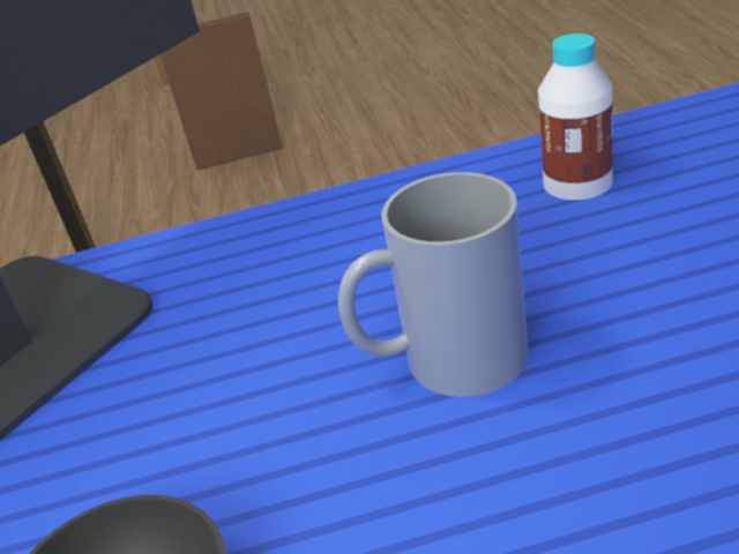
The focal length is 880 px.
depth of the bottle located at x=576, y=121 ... 65.6cm
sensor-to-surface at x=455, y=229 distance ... 55.5cm
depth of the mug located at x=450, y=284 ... 48.9cm
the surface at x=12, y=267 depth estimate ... 73.6cm
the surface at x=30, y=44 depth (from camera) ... 62.0cm
